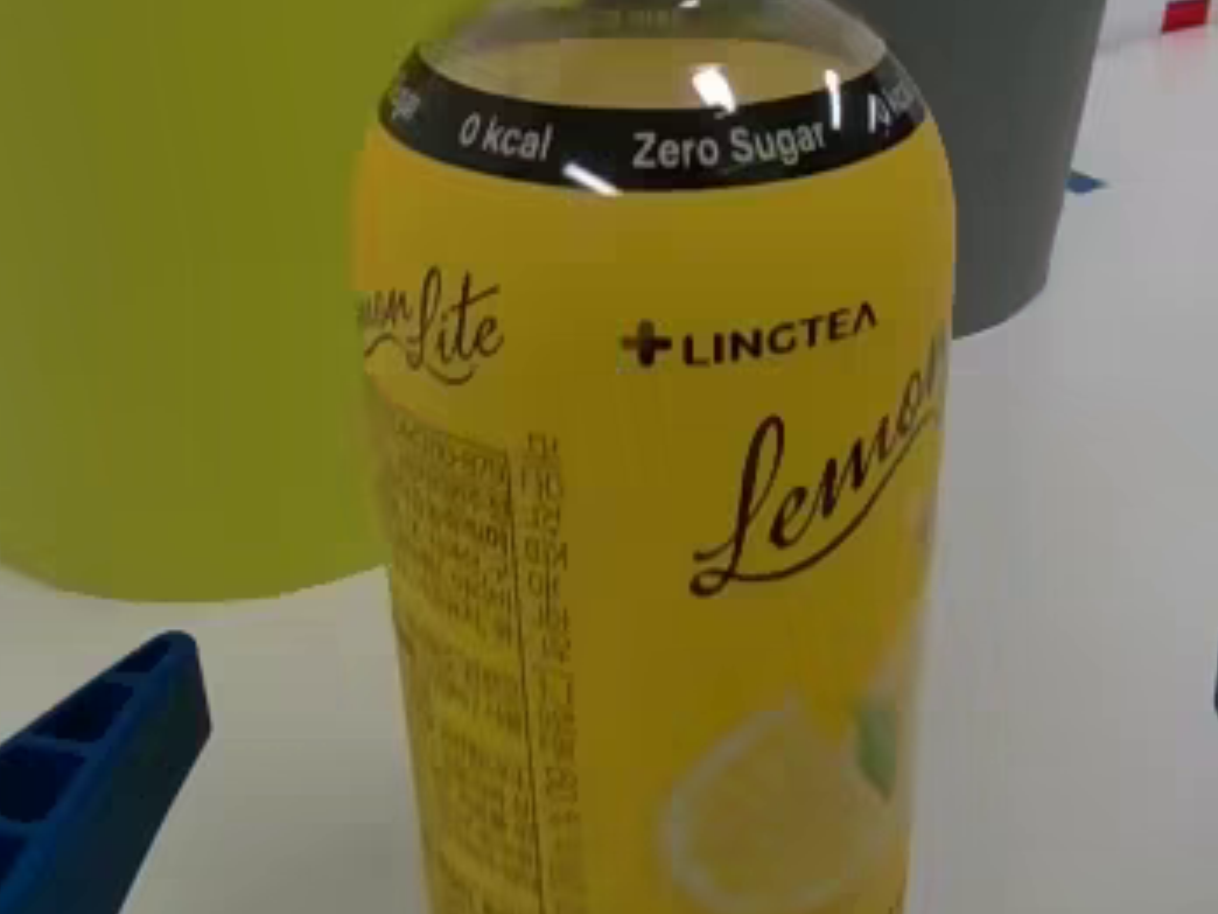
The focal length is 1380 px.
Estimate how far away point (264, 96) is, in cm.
26.8
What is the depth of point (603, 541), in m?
0.124
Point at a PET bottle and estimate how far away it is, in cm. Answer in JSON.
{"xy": [649, 548], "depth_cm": 12.4}
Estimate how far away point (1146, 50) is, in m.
0.734
